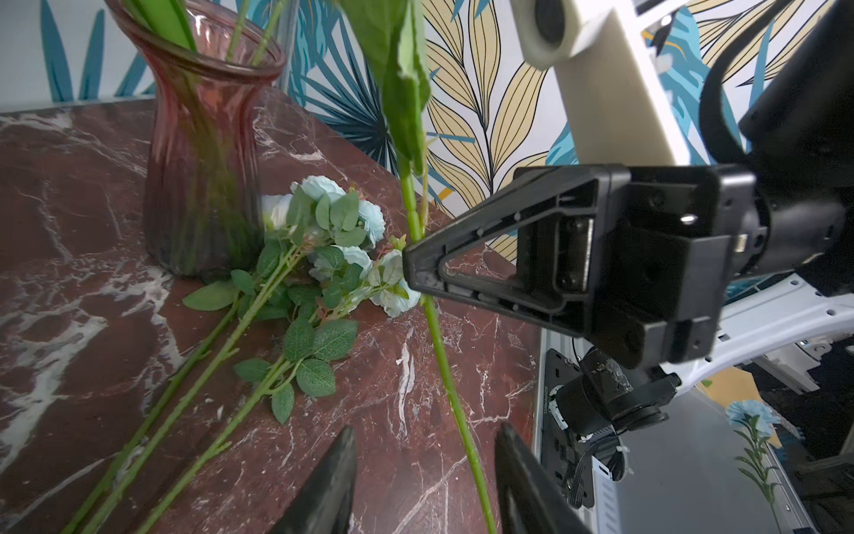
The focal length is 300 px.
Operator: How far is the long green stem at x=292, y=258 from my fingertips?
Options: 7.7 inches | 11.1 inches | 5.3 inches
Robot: 11.1 inches
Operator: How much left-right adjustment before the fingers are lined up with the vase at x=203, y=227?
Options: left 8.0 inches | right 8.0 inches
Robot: left 8.0 inches
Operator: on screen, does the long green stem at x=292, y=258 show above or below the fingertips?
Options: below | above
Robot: above
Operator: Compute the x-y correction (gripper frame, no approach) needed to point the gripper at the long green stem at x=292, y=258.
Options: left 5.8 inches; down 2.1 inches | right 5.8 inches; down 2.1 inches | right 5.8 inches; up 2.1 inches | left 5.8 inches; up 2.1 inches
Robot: left 5.8 inches; down 2.1 inches
